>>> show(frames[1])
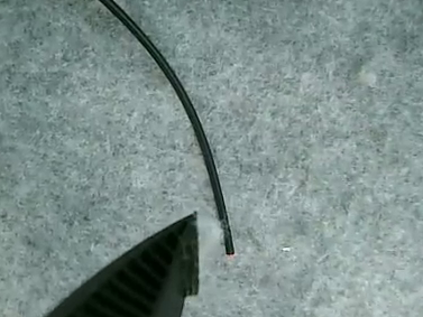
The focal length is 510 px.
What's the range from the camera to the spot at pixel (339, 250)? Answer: about 0.194 m
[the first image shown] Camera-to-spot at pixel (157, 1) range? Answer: about 0.191 m
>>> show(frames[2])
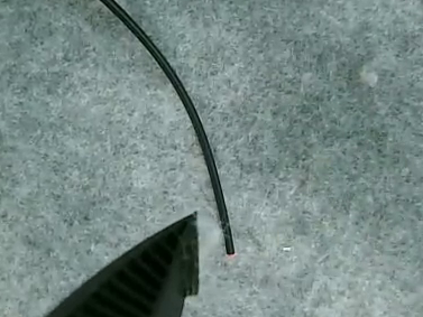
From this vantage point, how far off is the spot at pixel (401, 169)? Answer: about 0.188 m
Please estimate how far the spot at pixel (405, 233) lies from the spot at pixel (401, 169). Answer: about 0.025 m
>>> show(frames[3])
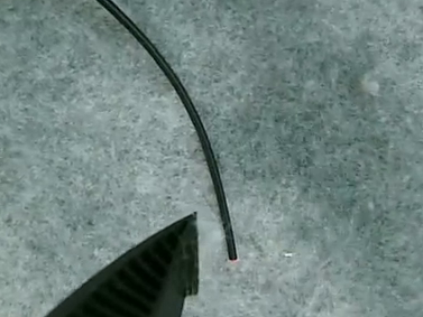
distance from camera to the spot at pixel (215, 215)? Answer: about 0.201 m
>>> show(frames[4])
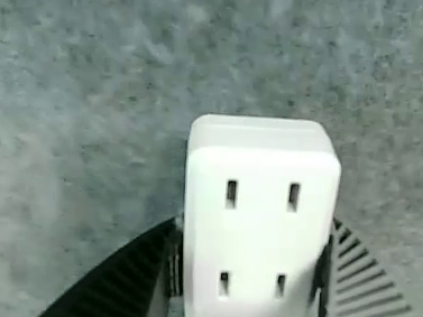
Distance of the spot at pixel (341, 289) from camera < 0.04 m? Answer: no
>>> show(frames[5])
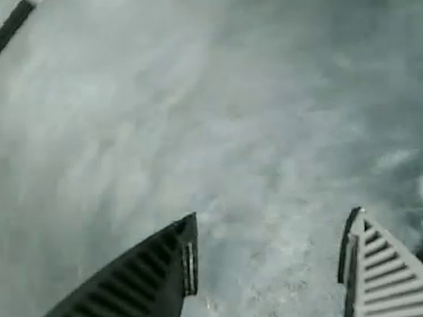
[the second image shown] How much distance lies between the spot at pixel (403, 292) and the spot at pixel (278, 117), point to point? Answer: about 0.083 m
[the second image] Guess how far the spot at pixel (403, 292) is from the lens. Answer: about 0.194 m
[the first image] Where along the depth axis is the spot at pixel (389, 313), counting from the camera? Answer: about 0.196 m
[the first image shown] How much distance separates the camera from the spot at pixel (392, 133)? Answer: about 0.187 m
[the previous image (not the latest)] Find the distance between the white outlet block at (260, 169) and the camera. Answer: about 0.106 m
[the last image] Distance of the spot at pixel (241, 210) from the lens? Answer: about 0.185 m
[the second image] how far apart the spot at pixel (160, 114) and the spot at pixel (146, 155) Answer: about 0.017 m
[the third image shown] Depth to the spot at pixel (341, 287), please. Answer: about 0.197 m
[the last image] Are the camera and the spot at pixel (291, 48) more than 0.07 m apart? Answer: yes
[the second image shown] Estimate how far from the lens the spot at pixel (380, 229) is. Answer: about 0.191 m
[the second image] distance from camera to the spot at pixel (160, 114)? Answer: about 0.197 m
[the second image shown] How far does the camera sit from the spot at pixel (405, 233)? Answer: about 0.191 m
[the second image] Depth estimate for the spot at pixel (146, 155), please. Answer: about 0.199 m
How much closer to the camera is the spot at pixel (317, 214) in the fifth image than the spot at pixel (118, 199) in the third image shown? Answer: 0.027 m
